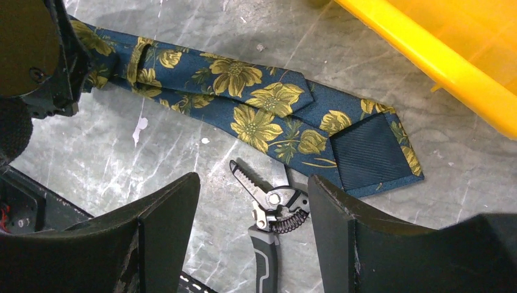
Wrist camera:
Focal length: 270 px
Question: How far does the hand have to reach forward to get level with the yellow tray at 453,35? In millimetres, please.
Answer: 77 millimetres

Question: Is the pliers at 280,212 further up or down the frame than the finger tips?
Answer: down

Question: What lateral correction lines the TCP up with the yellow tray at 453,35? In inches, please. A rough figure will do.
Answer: right: 5 inches

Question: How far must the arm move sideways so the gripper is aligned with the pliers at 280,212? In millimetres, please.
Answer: right: 20 millimetres

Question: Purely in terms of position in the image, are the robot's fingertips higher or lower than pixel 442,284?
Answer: higher

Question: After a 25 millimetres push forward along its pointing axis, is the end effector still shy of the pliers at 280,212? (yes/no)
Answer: no

